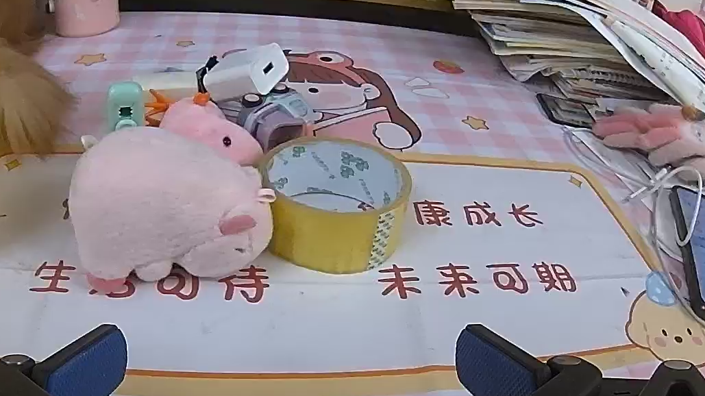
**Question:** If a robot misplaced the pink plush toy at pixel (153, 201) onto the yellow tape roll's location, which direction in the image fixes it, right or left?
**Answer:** left

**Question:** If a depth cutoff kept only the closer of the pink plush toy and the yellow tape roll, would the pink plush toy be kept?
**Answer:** yes

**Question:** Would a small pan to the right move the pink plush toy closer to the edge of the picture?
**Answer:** yes

